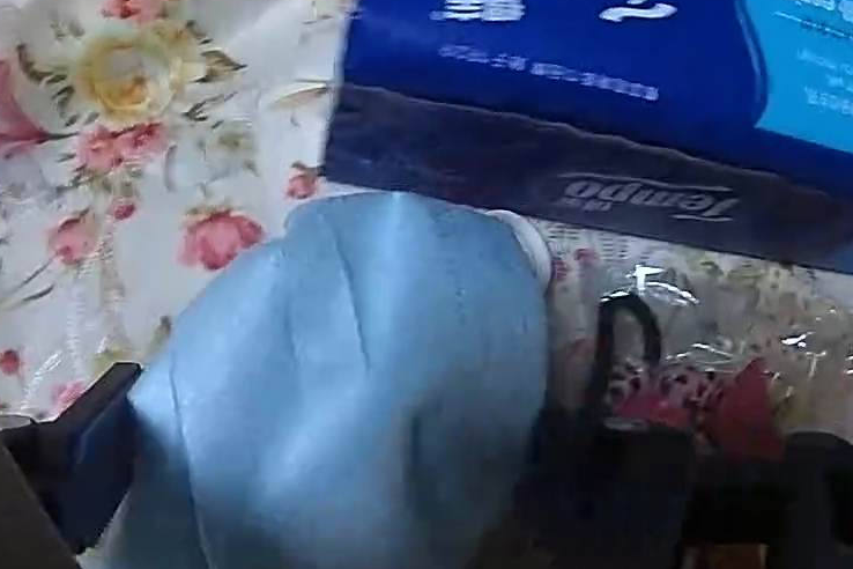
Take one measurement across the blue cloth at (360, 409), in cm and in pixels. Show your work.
Physical size ≈ 6.4 cm
Endpoints: (85, 430), (547, 395)
Size in pixels = √((547 − 85)² + (430 − 395)²) = 463 px
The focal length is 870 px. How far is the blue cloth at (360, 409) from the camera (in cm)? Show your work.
Depth = focal length × physical size / size in pixels = 870 × 6.4 / 463 = 12.0 cm
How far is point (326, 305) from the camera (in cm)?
12.1
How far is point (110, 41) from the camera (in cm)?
18.3
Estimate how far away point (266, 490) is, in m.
0.110
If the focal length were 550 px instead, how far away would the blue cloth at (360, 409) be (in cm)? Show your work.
Depth = focal length × physical size / size in pixels = 550 × 6.4 / 463 = 7.6 cm
